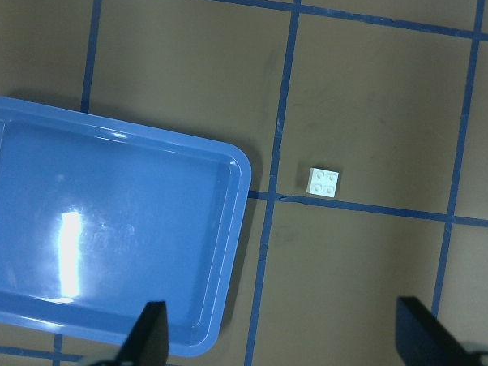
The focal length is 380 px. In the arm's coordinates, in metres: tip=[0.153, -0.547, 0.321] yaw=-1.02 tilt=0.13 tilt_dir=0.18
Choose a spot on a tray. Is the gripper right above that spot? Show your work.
Tray: at (117, 215)
Where the gripper would land: (250, 219)
Error right in the image ≈ -0.168 m
Error up in the image ≈ 0.009 m
Image right, in the arm's axes = (cos(yaw), sin(yaw)) = (cos(-1.02), sin(-1.02)) = (0.523, -0.852)
Image up, in the arm's axes = (-sin(yaw), cos(yaw)) = (0.852, 0.523)
Move = error right * image right + error up * image up = -0.168 * (0.523, -0.852) + 0.009 * (0.852, 0.523) = (-0.080, 0.148) m
New position = tip + move = (0.153, -0.547) + (-0.080, 0.148) = (0.073, -0.399) m
Length of the move = sqrt((-0.080)^2 + 0.148^2) = 0.168 m
Lined up (within 0.02 m)? 0.168 >= 0.02, so no
